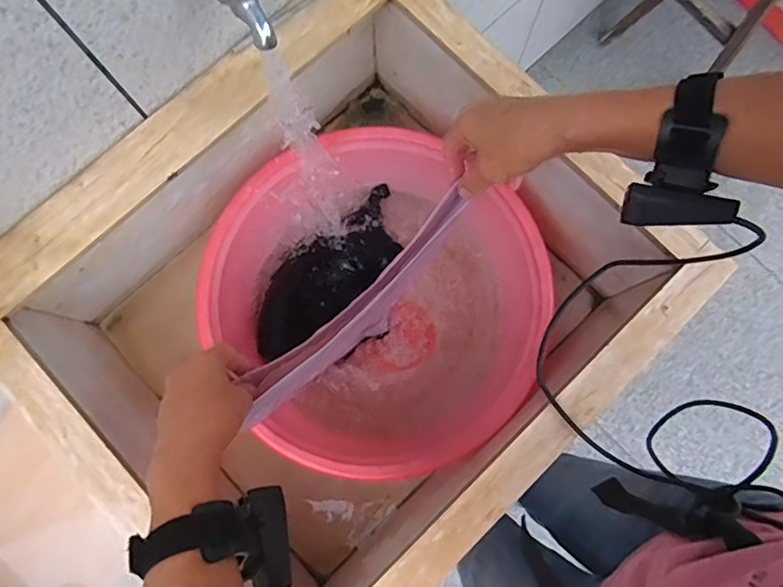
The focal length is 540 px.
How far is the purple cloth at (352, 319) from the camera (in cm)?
51.2
